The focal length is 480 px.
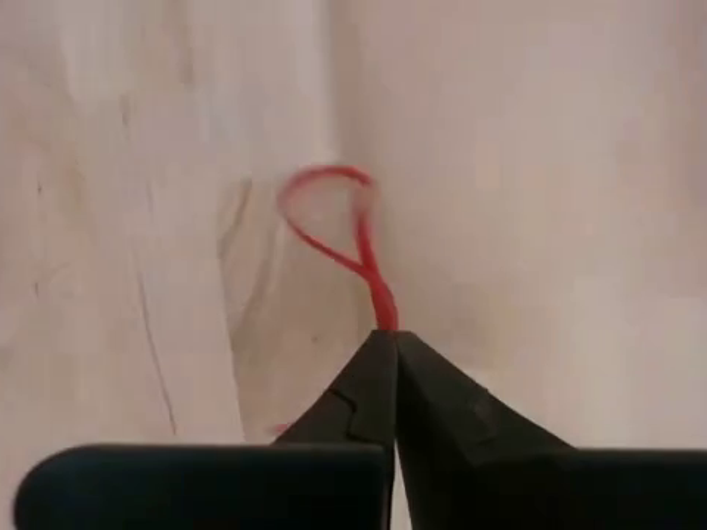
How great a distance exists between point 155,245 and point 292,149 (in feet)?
0.190

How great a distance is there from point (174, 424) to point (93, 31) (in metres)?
0.139

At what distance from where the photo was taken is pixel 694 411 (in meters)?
0.166

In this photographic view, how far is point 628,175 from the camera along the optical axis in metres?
0.162

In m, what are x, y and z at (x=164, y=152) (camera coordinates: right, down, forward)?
(-0.065, -0.039, 0.164)

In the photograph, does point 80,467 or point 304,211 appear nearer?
point 80,467

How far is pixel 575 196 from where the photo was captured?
0.534 feet

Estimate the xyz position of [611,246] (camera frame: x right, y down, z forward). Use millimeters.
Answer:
(89, -6, 163)

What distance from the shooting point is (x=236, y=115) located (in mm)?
163

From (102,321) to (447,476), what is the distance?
14.5 centimetres

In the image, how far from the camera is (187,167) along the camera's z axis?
16.4 centimetres

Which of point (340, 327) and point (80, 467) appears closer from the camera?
point (80, 467)

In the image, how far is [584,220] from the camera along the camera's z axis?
163mm

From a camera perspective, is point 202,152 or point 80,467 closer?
point 80,467

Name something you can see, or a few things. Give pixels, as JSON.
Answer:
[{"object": "red rubber band", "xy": [335, 221]}]

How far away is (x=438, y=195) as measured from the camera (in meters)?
0.163

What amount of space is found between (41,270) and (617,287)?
0.201 m

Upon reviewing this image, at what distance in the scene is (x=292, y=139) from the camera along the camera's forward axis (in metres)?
0.163
